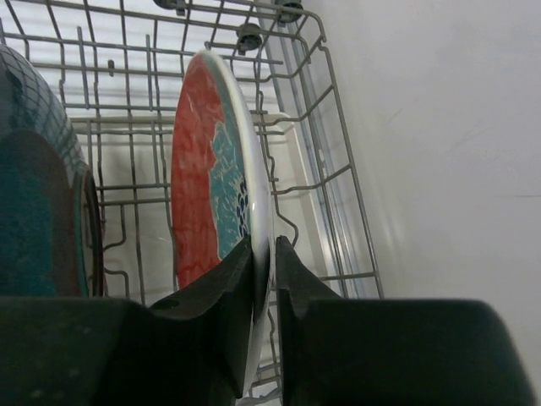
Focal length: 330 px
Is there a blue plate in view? Yes.
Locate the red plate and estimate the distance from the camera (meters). x=203, y=168, 0.229 metres
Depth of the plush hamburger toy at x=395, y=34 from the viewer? Not found.
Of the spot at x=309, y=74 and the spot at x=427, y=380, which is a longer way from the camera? The spot at x=309, y=74.
